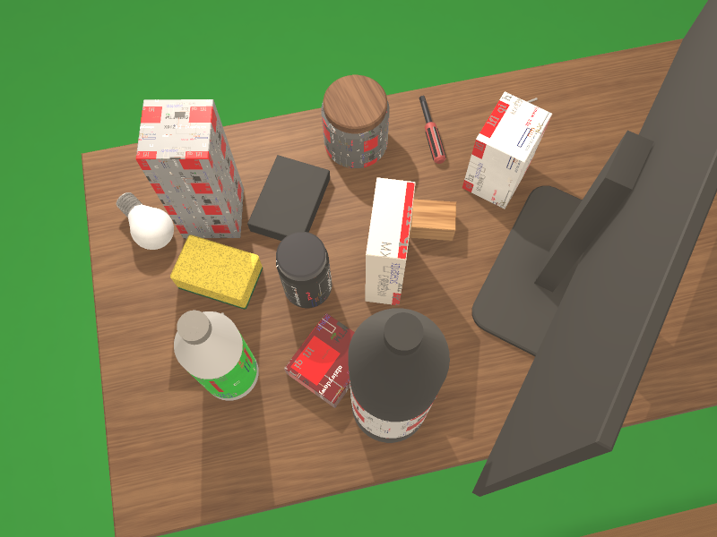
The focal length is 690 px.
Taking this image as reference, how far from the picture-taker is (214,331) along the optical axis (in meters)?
0.666

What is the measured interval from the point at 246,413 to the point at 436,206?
0.343 m

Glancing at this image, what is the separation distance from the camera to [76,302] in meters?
1.786

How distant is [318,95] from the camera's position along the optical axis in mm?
2013

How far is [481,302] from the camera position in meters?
0.847

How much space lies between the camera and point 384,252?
2.355 feet

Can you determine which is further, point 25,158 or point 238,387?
point 25,158

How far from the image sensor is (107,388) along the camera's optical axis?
2.694 feet

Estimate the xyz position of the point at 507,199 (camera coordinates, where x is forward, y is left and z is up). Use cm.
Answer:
(87.8, -19.0, 8.8)

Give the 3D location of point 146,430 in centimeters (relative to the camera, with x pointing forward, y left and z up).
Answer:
(80.3, 24.7, -18.8)

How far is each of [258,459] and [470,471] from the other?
95.4 centimetres

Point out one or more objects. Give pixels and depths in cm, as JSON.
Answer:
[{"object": "box", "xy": [505, 149], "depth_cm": 79.6}, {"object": "jar", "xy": [355, 121], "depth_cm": 83.9}, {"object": "block", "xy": [433, 219], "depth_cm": 86.2}]

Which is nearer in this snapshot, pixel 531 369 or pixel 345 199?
pixel 531 369

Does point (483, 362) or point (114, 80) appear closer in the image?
point (483, 362)

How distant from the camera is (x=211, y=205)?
0.803 m

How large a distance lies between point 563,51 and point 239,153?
1454mm

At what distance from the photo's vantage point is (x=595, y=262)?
61.0cm

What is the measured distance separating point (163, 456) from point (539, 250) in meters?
0.518
